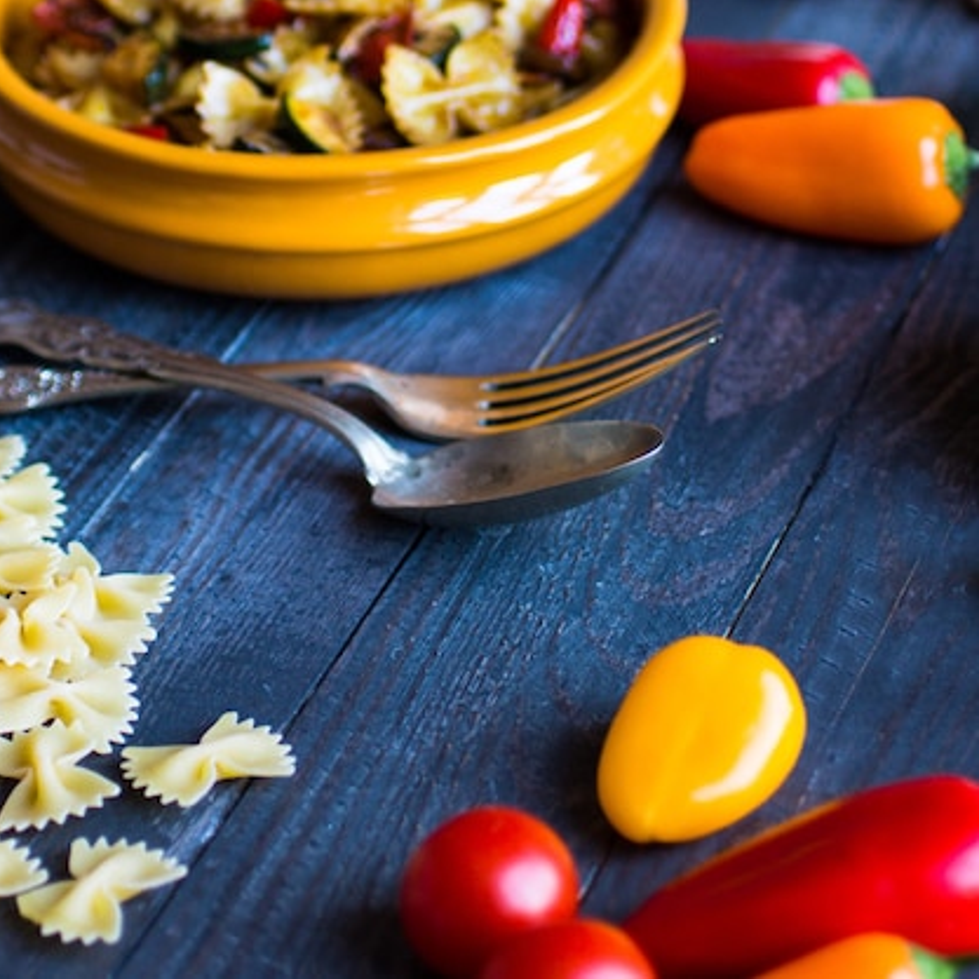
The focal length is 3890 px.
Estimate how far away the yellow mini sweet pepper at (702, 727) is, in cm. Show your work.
Endpoints: (603, 740), (805, 740)
Actual size ~ 3.9 cm
Apparent size = 805 - 603 = 202 px
Distance from the camera = focal length * actual size / apparent size = 3890 * 3.9 / 202 = 75.1 cm
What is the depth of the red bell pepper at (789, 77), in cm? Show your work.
Endpoints: (684, 81), (871, 81)
Actual size ~ 4.7 cm
Apparent size = 871 - 684 = 187 px
Distance from the camera = focal length * actual size / apparent size = 3890 * 4.7 / 187 = 97.8 cm
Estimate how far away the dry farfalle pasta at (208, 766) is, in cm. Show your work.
Endpoints: (130, 784), (281, 737)
Actual size ~ 3.1 cm
Apparent size = sqrt((281 - 130)**2 + (784 - 737)**2) = 158 px
Distance from the camera = focal length * actual size / apparent size = 3890 * 3.1 / 158 = 76.3 cm
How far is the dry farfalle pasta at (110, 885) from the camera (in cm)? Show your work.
Endpoints: (46, 937), (143, 843)
Actual size ~ 2.6 cm
Apparent size = sqrt((143 - 46)**2 + (937 - 843)**2) = 135 px
Distance from the camera = focal length * actual size / apparent size = 3890 * 2.6 / 135 = 74.9 cm
